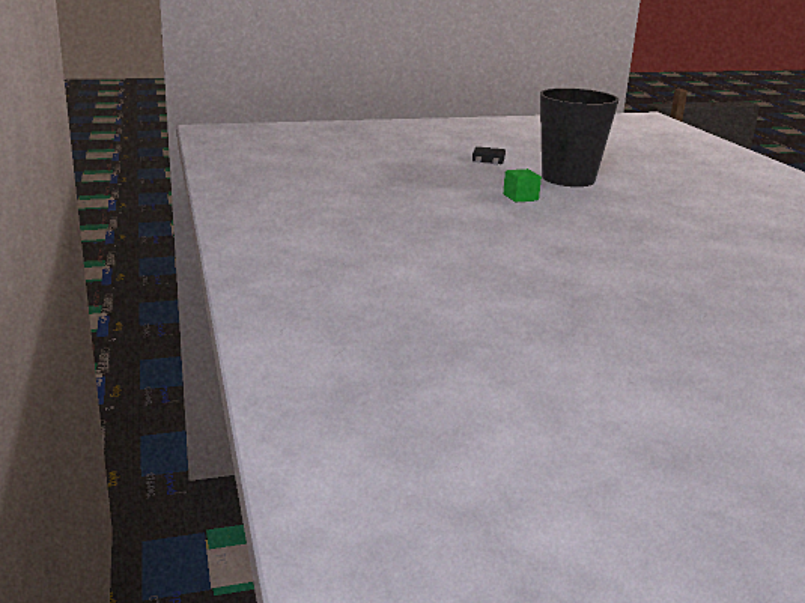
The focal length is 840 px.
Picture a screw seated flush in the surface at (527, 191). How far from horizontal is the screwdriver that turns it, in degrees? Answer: 0°
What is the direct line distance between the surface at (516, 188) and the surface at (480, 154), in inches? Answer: 6.3 in
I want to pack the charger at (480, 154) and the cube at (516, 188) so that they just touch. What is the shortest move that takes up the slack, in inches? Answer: 3.9 in
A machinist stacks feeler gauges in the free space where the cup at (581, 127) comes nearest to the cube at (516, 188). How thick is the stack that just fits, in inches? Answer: 2.0 in
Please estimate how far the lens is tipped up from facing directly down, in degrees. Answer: 64°
